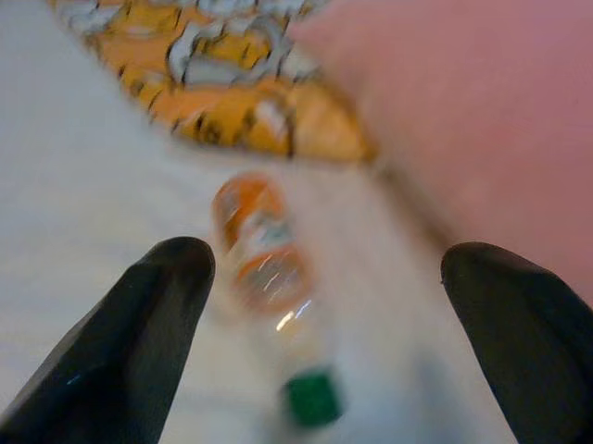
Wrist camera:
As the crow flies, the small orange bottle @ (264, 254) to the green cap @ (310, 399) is 9.6cm.
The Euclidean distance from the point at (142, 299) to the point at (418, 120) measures 22.2cm.
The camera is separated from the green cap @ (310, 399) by 19.6cm.
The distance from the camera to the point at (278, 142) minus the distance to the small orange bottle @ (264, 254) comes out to 9.9cm.
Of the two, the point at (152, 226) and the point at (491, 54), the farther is the point at (152, 226).
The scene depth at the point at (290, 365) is 24.1cm.
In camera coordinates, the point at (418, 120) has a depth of 24.5cm.
